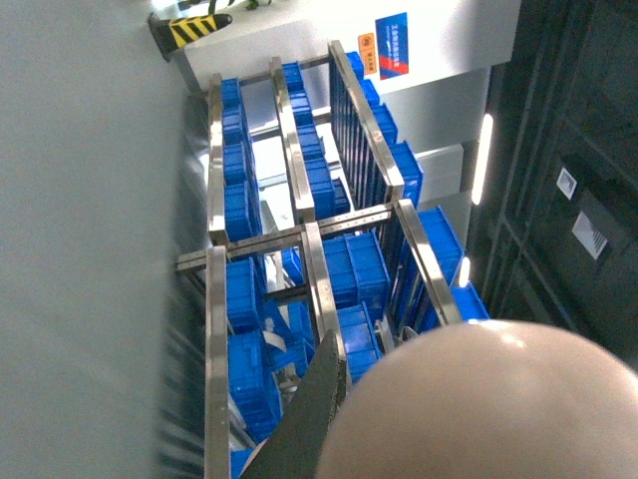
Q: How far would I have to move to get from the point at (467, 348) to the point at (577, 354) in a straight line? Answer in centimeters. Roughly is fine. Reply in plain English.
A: The vector from the point at (467, 348) to the point at (577, 354) has a length of 2 cm.
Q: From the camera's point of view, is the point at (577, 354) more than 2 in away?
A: yes
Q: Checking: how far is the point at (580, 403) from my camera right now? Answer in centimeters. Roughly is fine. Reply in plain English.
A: The point at (580, 403) is at a depth of 7 cm.
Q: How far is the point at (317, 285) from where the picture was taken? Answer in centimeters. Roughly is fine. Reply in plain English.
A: In camera coordinates, the point at (317, 285) has a depth of 201 cm.
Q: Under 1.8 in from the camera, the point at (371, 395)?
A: no
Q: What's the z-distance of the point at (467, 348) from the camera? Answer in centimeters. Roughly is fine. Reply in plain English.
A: In camera coordinates, the point at (467, 348) has a depth of 8 cm.
